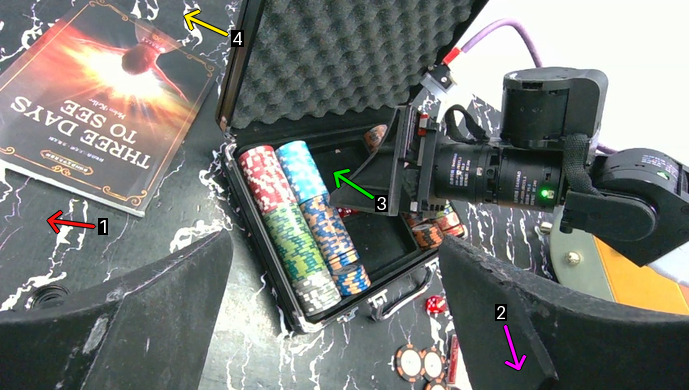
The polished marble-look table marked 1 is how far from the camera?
approx. 28.5 cm
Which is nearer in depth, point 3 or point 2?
point 2
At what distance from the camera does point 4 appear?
approx. 43.8 cm
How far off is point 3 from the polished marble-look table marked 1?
approx. 29.5 cm
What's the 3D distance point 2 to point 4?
approx. 50.4 cm
